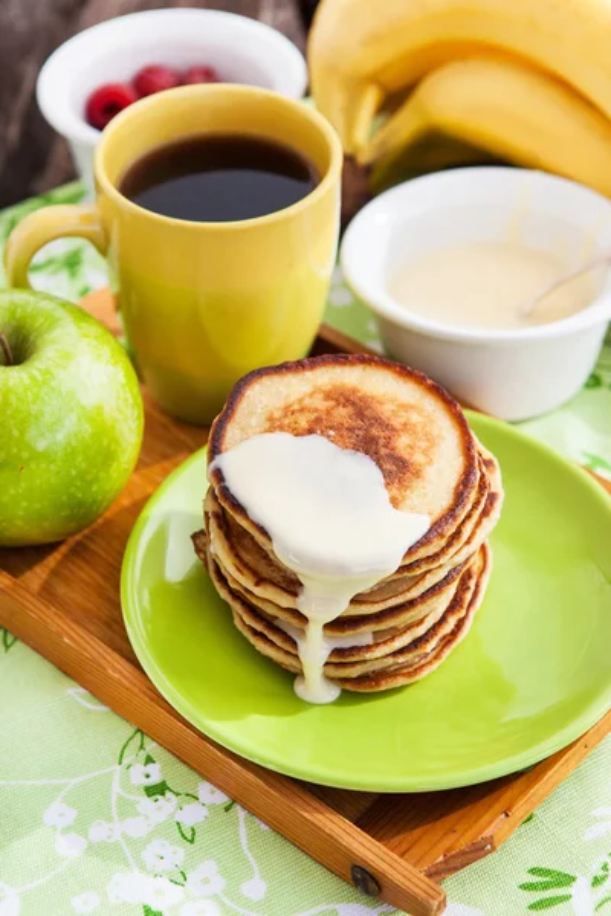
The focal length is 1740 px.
The pancake at column 367, row 602 is how far from the camera?
54 centimetres
please estimate depth for the stack of pancakes
55 centimetres
Which is nearer to us in this shot, the spot at column 510, row 602 or the spot at column 594, row 429?
the spot at column 510, row 602
What's the length of the vector from the pancake at column 367, row 602 to the stack of pancakes at column 411, row 481?
4 centimetres
How far away from the viewer does the spot at column 96, row 599 sit?
60 centimetres
Next, the distance between the spot at column 510, row 602 and the spot at column 96, row 599.
14 centimetres
How far off is the spot at column 309, row 626 from the spot at column 594, row 429?
19 centimetres
Range to the spot at column 309, row 626?
54 centimetres
